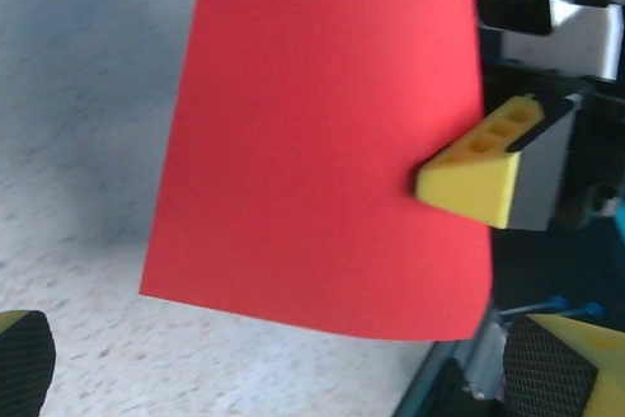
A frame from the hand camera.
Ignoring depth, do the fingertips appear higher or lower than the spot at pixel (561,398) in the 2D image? higher
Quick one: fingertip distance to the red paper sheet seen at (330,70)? 114 mm
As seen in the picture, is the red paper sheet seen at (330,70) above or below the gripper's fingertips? above
